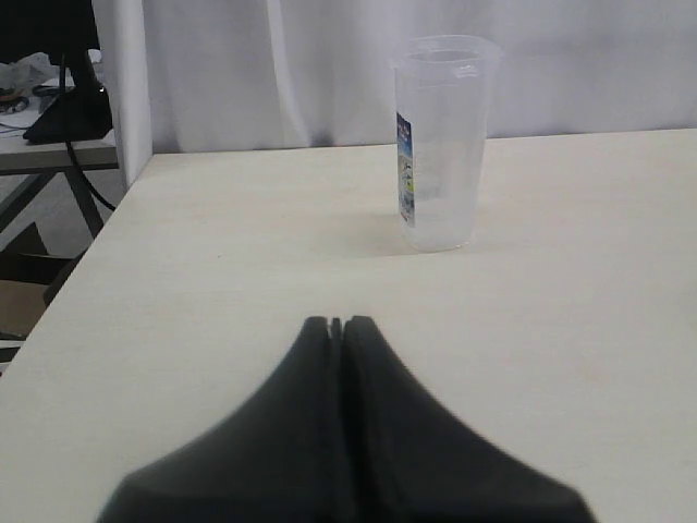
(1) From this vantage point, how far off is point 631,229? A rough figure will do.
Solution: ~49 cm.
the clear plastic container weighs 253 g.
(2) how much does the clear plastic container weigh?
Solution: the clear plastic container weighs 253 g.
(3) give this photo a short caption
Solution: clear container on a pale tabletop
(4) Please report the distance between the lens and the point at 441,142. A rough figure will do.
Solution: ~42 cm.
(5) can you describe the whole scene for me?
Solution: a tall, clear plastic container with a colorful label stands near the back of a mostly empty, pale table. a white curtain hangs behind it, and the dark gripper's fingers reach in from the bottom. off to the left there's another table with a black stand and some clutter on it.
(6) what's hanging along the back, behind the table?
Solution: a white curtain
